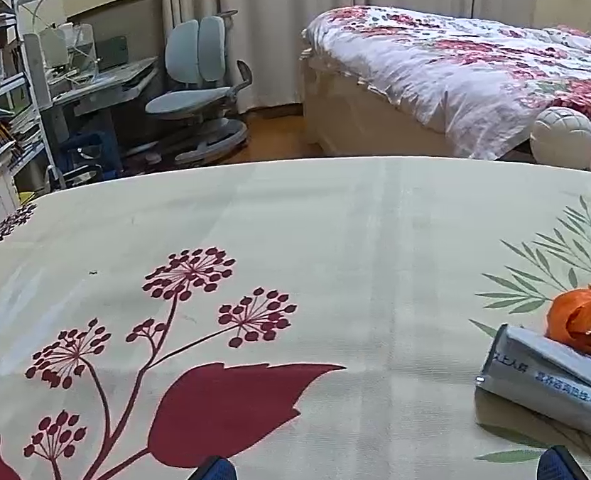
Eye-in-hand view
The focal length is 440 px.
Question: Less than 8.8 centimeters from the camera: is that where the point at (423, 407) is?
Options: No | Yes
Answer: No

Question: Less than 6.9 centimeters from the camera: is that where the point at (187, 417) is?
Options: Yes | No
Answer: No

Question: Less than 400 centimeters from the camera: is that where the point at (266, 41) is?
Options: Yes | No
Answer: Yes

